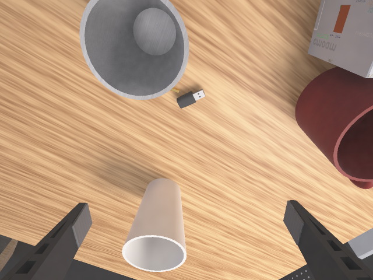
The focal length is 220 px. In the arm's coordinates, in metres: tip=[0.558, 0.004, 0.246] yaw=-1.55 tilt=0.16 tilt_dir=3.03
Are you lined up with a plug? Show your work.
Plug: at (190, 98)
Where the gripper would land: (189, 104)
Gap right in the picture ≈ 0.001 m
Gap up in the picture ≈ 0.007 m
Picture right, in the arm's axes = (cos(yaw), sin(yaw)) = (cos(-1.55), sin(-1.55)) = (0.021, -1.000)
Picture up, in the arm's axes = (-sin(yaw), cos(yaw)) = (1.000, 0.021)
Move = gap right × picture right + gap up × picture up = 0.001 × (0.021, -1.000) + 0.007 × (1.000, 0.021) = (0.007, -0.001) m
Goal = tip + move = (0.558, 0.004) + (0.007, -0.001) = (0.565, 0.003) m
Distance to move = √(0.007² + (-0.001)²) = 0.007 m
Lined up (within 0.02 m)? 0.007 < 0.02, so yes
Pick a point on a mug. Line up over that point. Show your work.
Mug: at (335, 116)
Where the gripper would land: (189, 104)
Gap right in the picture ≈ 0.127 m
Gap up in the picture ≈ 0.010 m (measured in the arm's xy plane; from this camera angle, the point appears below the landing spot)
Picture right, in the arm's axes = (cos(yaw), sin(yaw)) = (cos(-1.55), sin(-1.55)) = (0.021, -1.000)
Picture up, in the arm's axes = (-sin(yaw), cos(yaw)) = (1.000, 0.021)
Move = gap right × picture right + gap up × picture up = 0.127 × (0.021, -1.000) + 0.010 × (1.000, 0.021) = (0.013, -0.127) m
Goal = tip + move = (0.558, 0.004) + (0.013, -0.127) = (0.571, -0.123) m
Distance to move = √(0.013² + (-0.127)²) = 0.128 m
Lined up already (within 0.02 m)? 0.128 ≥ 0.02, so no
